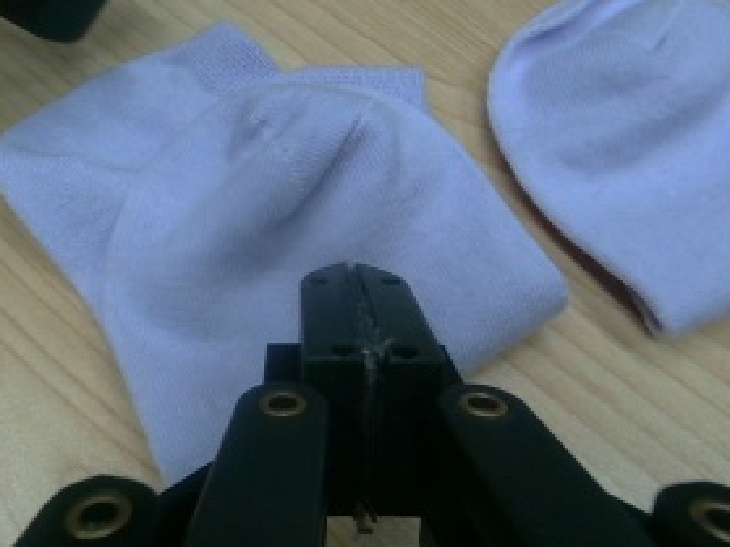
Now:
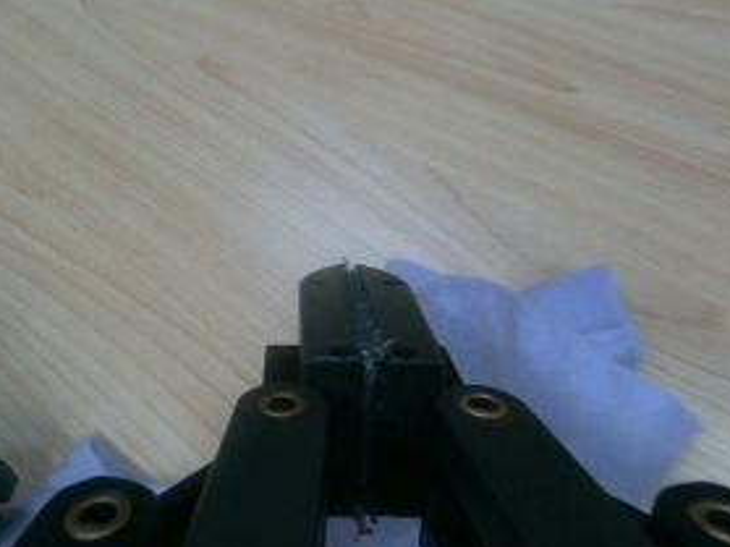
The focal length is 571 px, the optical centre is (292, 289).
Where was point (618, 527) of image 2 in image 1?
on the gripper
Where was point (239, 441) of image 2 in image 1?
on the gripper
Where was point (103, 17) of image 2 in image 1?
out of view
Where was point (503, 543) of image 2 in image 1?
on the gripper
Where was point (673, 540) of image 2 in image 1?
on the gripper
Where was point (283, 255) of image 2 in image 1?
out of view
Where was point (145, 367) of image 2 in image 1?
[228, 1]
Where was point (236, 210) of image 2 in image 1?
out of view
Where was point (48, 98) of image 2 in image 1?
out of view
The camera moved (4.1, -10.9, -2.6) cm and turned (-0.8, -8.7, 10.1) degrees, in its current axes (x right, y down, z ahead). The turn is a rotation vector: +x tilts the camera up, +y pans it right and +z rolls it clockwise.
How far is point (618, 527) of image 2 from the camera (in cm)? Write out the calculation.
Same point in image 1: it moves with the camera, so can't triangulate
Depth ≈ 5.2 cm
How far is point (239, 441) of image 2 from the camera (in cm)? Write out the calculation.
Same point in image 1: it moves with the camera, so can't triangulate
Depth ≈ 6.4 cm
